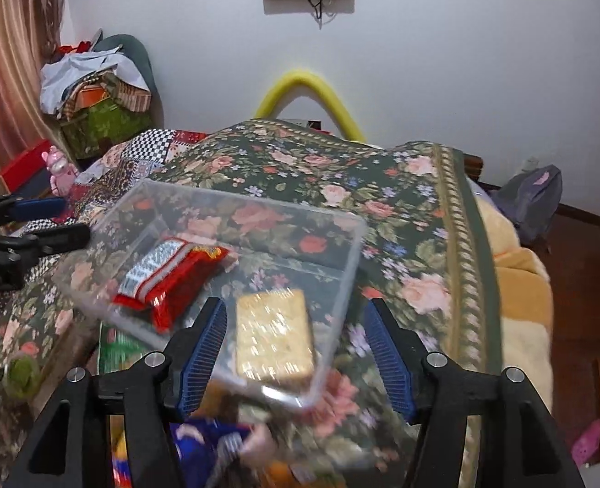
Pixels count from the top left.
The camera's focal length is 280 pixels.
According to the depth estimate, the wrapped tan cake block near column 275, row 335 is 20.1 cm from the camera.
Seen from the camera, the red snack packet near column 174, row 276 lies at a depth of 24.2 cm.
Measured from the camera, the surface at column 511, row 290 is 24.8 cm away.
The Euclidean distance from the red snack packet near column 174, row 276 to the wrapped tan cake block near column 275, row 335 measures 11.2 cm.
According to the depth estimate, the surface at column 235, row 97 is 133.6 cm from the camera.
